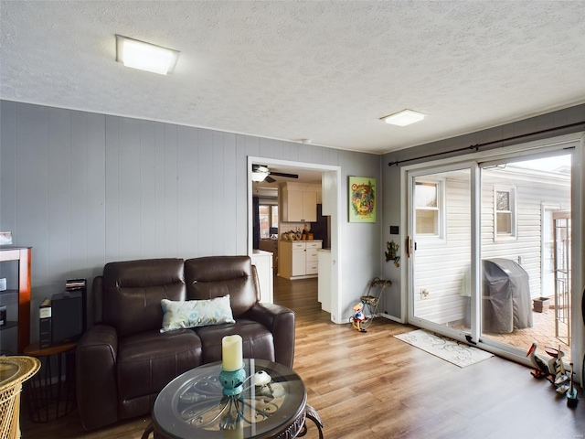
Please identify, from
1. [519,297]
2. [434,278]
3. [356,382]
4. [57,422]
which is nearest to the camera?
[57,422]

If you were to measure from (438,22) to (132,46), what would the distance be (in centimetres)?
166

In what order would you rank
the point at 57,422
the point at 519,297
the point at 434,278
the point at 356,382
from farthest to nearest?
1. the point at 434,278
2. the point at 519,297
3. the point at 356,382
4. the point at 57,422

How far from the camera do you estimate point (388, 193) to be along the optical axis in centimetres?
454

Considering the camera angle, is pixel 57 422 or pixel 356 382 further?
pixel 356 382

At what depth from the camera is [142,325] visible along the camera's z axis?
256 cm

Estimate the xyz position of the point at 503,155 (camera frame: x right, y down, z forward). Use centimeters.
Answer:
(221, -67, 320)

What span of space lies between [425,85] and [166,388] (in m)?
2.63

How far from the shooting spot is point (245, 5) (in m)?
1.42

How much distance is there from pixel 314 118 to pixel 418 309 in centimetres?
295

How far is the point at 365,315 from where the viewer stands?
445 centimetres

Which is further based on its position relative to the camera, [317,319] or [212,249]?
[317,319]

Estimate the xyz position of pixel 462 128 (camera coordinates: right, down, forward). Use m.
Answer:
(1.87, -1.01, 3.38)

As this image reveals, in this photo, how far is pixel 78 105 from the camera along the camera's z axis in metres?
2.69

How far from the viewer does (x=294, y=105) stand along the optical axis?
269 cm

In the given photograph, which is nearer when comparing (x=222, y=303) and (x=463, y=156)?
(x=222, y=303)

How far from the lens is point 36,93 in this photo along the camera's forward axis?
7.96ft

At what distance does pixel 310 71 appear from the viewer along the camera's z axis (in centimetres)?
207

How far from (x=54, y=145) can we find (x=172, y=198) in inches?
42.2

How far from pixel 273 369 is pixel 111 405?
115 centimetres

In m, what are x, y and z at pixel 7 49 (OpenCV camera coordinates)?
(-1.65, -0.98, 1.77)

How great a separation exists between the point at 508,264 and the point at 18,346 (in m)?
4.57

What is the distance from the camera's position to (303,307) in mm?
5066
